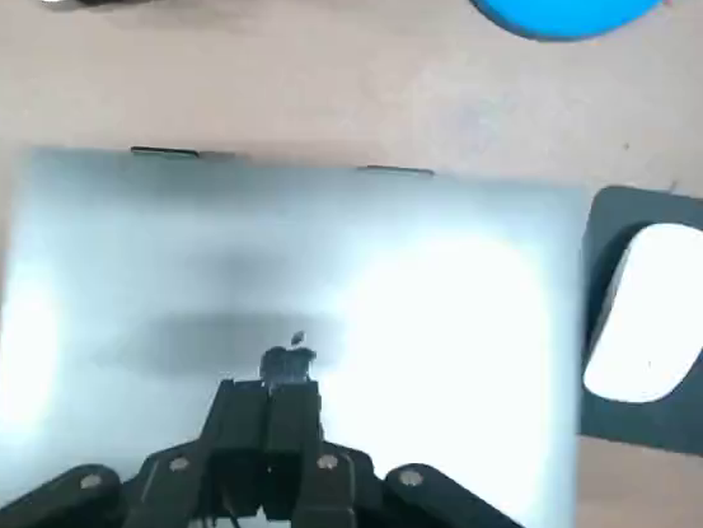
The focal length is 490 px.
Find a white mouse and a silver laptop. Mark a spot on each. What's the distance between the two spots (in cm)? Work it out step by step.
White mouse: at (647, 335), depth ≈ 28.3 cm
Silver laptop: at (159, 269), depth ≈ 27.0 cm
Gap across the image ≈ 28.2 cm
Depth gap = 28.3 − 27.0 = 1.3 cm
Distance = √(gap across the image² + depth gap²) = √(28.2² + 1.3²) = 28.2 cm
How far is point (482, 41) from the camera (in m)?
0.279
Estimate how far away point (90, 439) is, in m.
0.260
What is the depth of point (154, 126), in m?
0.301
